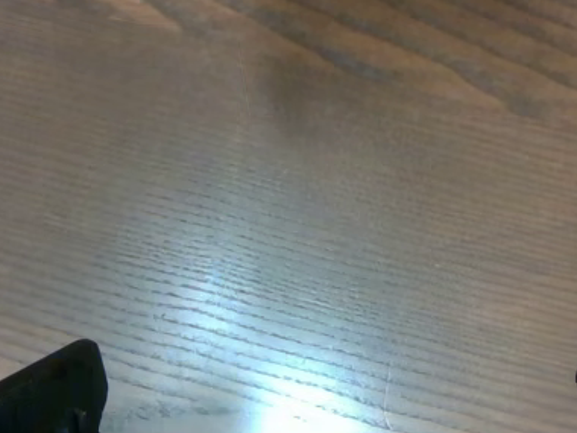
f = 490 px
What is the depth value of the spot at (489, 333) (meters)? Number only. 0.252
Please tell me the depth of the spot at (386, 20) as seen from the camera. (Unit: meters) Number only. 0.228
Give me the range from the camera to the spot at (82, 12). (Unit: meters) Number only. 0.237
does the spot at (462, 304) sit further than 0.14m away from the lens Yes
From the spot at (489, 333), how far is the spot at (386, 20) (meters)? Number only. 0.167
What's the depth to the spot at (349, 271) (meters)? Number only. 0.250
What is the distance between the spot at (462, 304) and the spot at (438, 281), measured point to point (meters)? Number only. 0.018
